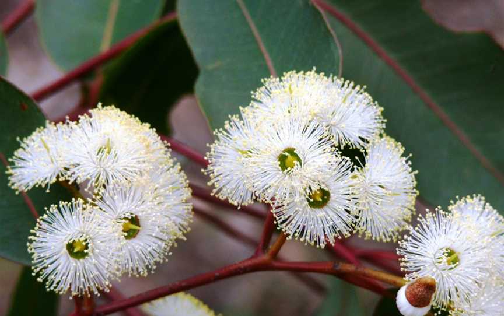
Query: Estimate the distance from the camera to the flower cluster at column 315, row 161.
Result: 0.219 meters.
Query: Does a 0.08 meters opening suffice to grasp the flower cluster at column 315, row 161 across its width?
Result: Yes.
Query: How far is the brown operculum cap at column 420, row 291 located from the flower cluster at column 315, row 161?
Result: 0.039 meters.
